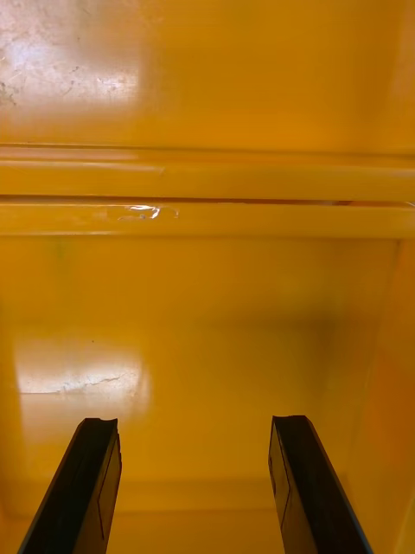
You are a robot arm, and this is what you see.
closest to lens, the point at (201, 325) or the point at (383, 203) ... point at (383, 203)
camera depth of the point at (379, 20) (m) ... 0.182
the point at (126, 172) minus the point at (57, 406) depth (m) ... -0.119
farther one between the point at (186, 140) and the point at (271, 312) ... point at (271, 312)
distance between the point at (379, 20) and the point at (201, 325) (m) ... 0.208
